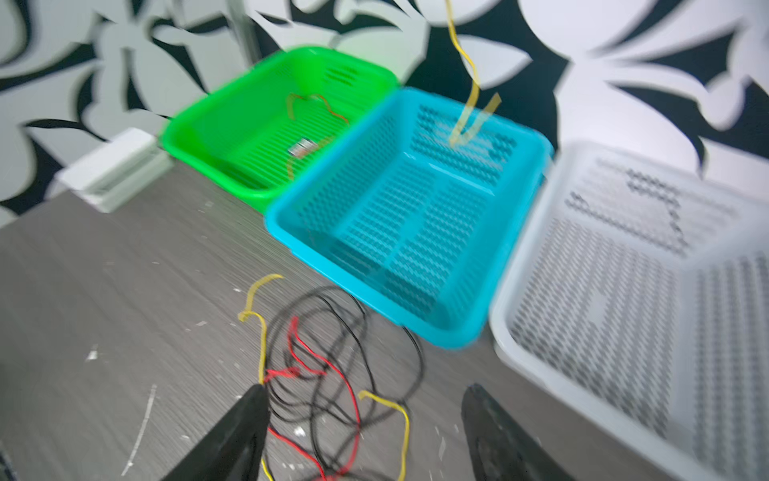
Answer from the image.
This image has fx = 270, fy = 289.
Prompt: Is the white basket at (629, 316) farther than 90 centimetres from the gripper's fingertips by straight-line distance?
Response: no

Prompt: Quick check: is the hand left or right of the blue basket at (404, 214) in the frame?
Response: left

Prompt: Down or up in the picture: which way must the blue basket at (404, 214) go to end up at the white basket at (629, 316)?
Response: down

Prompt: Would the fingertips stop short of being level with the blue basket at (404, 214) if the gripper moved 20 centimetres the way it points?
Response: yes

